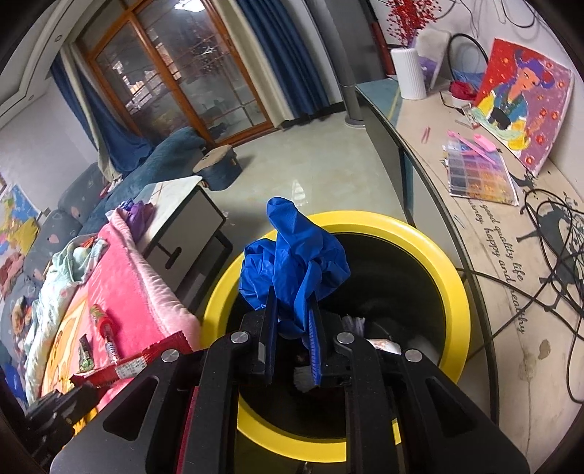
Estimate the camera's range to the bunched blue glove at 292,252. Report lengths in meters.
The depth is 0.114 m.
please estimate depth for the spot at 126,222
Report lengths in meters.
I'd say 0.685 m.
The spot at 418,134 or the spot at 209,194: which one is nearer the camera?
Closer: the spot at 418,134
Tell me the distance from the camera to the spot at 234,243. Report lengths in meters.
The depth is 1.154 m.
